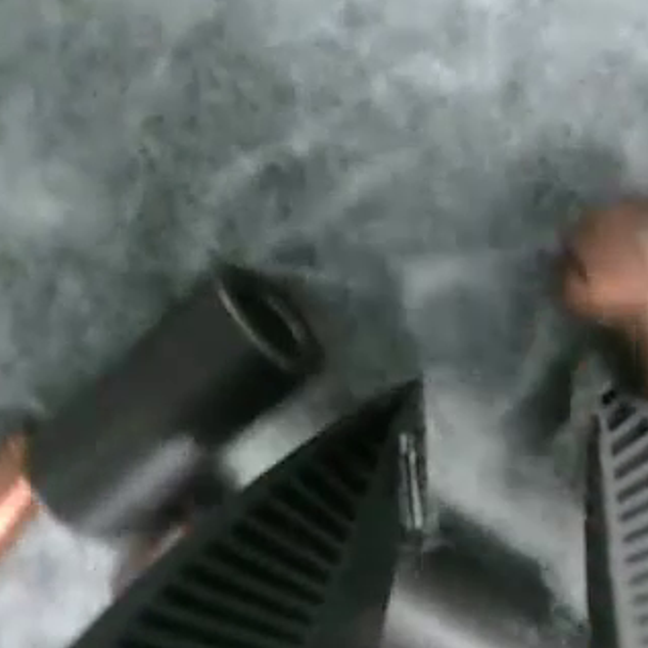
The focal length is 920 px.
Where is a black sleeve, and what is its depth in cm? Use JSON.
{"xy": [172, 387], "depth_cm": 10.3}
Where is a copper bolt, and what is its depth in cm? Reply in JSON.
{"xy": [640, 262], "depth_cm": 10.9}
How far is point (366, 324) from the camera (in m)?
0.115
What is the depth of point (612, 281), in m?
0.109
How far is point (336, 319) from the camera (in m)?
0.115
